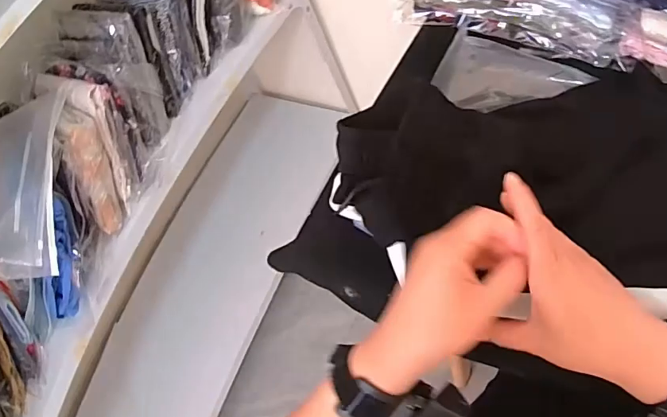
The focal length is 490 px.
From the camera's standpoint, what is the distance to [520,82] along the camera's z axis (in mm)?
512

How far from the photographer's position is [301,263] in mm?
535

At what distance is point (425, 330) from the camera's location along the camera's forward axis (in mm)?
311

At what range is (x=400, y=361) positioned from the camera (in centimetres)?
31.2

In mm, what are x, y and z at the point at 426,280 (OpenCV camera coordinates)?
(60, 48, 316)

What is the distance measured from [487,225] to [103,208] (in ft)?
2.131

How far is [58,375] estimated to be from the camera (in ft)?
2.285

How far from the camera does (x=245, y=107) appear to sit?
4.990ft

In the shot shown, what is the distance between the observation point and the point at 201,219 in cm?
134.5

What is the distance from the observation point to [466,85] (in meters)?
0.525

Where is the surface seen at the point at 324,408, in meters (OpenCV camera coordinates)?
(-0.012, 0.142, 0.328)

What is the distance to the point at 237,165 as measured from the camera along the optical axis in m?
1.400

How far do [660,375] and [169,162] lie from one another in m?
0.772

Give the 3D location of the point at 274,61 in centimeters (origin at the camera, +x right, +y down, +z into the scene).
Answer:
(-17.6, -40.9, 134.0)
